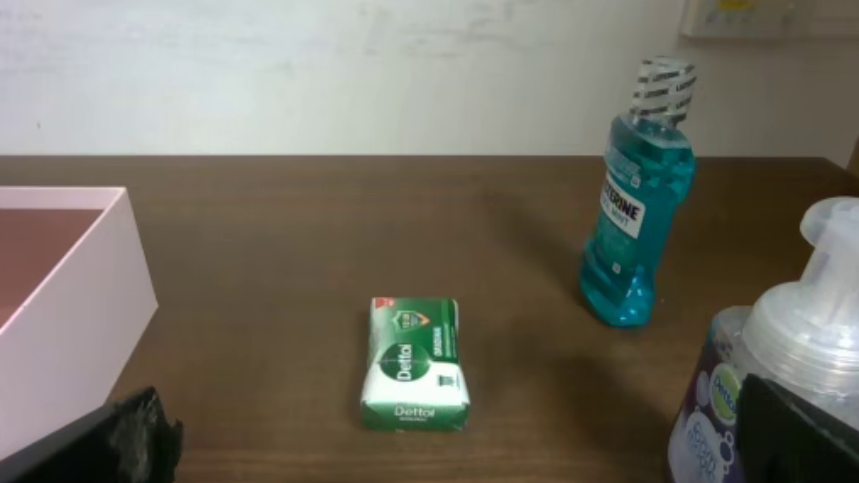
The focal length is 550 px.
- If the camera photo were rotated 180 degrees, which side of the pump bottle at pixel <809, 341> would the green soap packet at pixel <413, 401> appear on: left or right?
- right
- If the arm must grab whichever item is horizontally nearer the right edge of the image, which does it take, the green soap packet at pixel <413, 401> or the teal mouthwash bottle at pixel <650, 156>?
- the teal mouthwash bottle
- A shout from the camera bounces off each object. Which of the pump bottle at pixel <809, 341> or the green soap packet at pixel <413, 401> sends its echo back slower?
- the green soap packet
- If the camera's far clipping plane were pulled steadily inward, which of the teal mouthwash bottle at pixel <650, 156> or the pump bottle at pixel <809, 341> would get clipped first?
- the teal mouthwash bottle
